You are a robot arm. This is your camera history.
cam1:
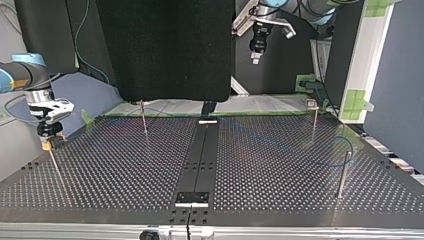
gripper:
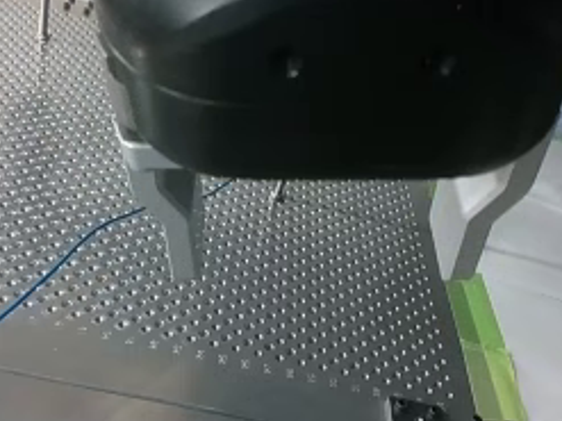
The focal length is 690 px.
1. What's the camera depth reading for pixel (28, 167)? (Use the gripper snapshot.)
719 mm
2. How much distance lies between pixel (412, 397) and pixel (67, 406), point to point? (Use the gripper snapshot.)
296 mm
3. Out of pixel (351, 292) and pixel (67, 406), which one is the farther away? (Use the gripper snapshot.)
Pixel (351, 292)
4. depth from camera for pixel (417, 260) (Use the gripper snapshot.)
780 mm
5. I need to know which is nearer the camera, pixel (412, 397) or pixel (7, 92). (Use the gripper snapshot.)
Pixel (412, 397)
